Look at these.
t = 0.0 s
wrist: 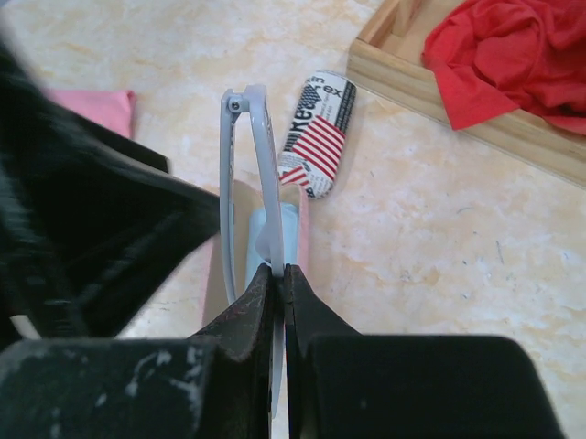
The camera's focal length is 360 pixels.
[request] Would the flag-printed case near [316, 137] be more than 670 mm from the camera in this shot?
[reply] nope
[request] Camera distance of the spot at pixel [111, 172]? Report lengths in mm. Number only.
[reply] 95
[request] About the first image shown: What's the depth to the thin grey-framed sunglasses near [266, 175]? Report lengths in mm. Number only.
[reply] 107
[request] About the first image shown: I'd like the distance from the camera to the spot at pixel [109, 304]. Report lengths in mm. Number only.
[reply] 112
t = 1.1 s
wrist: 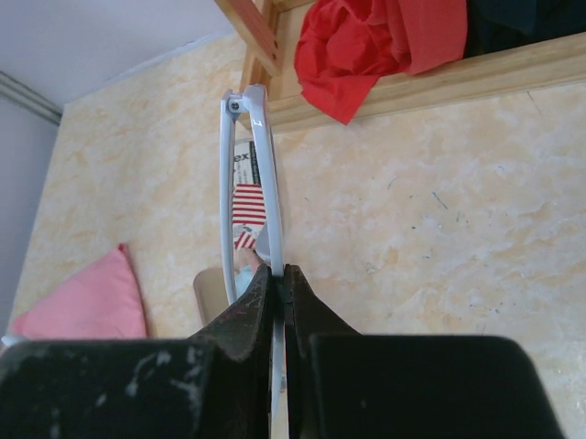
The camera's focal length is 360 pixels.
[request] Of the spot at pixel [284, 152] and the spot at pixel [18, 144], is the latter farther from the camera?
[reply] yep
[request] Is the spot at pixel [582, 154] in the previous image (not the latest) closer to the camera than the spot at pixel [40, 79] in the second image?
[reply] yep
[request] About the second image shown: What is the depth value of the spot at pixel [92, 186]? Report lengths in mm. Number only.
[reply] 650
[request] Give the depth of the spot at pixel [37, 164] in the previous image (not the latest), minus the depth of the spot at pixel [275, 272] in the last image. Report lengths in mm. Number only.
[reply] -49
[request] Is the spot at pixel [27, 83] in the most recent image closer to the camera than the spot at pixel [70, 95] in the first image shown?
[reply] nope
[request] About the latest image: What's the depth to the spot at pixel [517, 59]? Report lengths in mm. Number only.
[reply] 333
